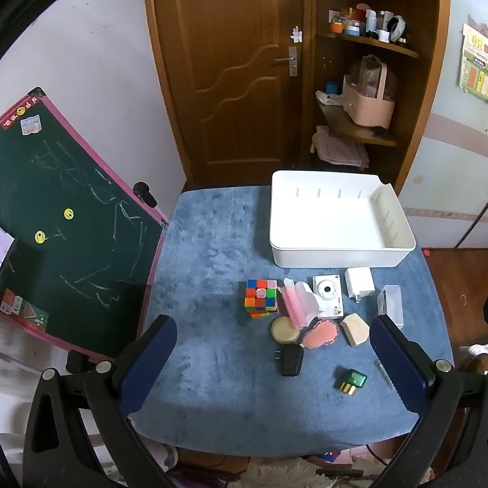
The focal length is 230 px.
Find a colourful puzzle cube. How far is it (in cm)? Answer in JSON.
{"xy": [261, 292], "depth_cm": 39.9}
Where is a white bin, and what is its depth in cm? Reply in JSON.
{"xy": [327, 219], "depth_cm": 55.8}
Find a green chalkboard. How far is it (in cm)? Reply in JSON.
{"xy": [87, 275], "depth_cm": 41.9}
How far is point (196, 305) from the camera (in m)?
0.437
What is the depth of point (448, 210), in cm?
97.4
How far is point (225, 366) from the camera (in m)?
0.369
